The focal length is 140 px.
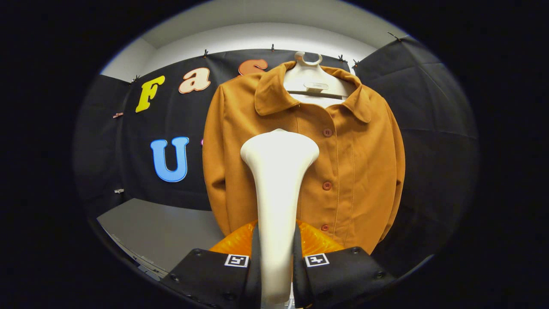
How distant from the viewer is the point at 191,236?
0.777 feet

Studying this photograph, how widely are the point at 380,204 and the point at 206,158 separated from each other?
0.35 metres

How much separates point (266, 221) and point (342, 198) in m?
0.17

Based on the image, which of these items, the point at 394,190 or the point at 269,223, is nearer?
the point at 269,223

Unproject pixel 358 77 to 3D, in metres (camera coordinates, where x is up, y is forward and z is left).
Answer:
(0.716, 0.743, -0.609)

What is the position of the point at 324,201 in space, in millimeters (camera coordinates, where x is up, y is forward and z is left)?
(-83, 223, -79)

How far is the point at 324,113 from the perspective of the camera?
8.05 inches

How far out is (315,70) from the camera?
0.770 ft

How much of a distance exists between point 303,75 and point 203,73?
2.680 ft

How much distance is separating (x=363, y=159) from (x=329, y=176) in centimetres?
7.7

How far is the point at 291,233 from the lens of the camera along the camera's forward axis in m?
0.10

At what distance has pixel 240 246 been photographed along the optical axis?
0.08 metres

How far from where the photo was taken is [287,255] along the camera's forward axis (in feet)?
0.30

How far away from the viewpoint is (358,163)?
0.729ft

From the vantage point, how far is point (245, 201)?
212mm

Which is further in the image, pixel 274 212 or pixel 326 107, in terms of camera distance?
pixel 326 107

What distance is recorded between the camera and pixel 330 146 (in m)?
0.22

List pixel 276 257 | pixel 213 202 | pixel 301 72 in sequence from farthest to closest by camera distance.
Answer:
pixel 301 72
pixel 213 202
pixel 276 257

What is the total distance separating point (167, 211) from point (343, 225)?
19.96 inches

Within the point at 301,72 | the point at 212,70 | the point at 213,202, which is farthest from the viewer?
the point at 212,70

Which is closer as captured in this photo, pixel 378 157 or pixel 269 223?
pixel 269 223

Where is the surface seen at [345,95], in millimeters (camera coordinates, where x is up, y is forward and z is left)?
(150, 233, -136)

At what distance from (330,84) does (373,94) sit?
115 mm
